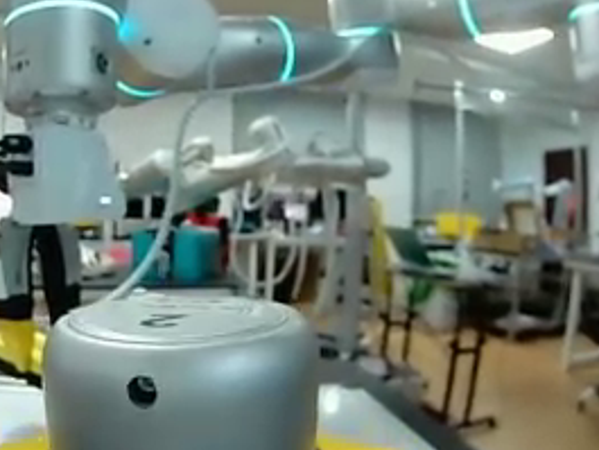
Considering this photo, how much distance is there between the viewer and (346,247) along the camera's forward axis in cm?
223.6

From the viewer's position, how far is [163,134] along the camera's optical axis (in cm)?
443.3

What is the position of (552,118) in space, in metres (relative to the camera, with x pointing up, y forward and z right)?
(1.218, 4.971, 3.022)

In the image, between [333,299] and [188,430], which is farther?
[333,299]

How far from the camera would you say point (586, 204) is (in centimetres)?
462.5

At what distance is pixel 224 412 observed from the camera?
67mm

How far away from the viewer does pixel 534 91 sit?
15.963 ft

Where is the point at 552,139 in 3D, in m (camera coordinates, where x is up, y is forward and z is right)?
(0.990, 5.014, 3.019)

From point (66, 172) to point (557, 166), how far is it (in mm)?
5736

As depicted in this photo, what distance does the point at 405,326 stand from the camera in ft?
8.48

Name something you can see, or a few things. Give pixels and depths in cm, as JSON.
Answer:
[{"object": "upright grey cylindrical probe", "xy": [179, 392], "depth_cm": 6.6}]

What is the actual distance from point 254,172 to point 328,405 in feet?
3.46

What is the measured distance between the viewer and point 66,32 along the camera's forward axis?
313 mm

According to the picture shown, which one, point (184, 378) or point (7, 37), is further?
point (7, 37)

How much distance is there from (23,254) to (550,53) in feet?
15.81

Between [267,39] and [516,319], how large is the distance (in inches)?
153.67

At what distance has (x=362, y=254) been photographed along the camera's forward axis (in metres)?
2.26
